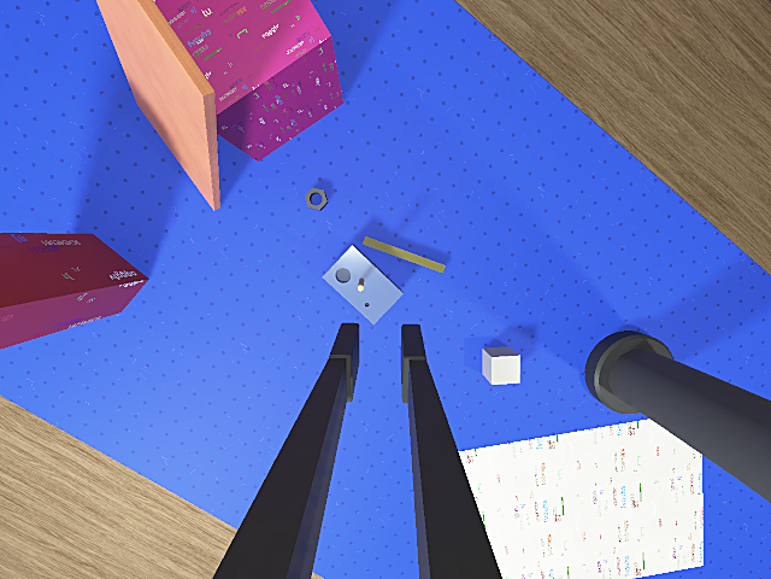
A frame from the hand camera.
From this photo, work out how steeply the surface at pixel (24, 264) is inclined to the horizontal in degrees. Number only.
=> 90
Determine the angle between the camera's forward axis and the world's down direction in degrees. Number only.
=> 9
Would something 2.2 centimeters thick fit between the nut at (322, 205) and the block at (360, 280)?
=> Yes.
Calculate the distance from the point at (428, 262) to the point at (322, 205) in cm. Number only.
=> 11.9
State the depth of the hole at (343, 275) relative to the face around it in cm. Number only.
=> 1.4
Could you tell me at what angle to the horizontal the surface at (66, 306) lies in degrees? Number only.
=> 90
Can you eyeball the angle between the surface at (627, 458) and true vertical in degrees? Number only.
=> 90
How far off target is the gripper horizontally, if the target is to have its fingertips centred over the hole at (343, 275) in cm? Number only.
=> 2.9
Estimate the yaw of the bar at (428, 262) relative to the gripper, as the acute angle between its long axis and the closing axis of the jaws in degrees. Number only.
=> 19
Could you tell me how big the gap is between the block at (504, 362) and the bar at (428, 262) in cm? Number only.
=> 9.6
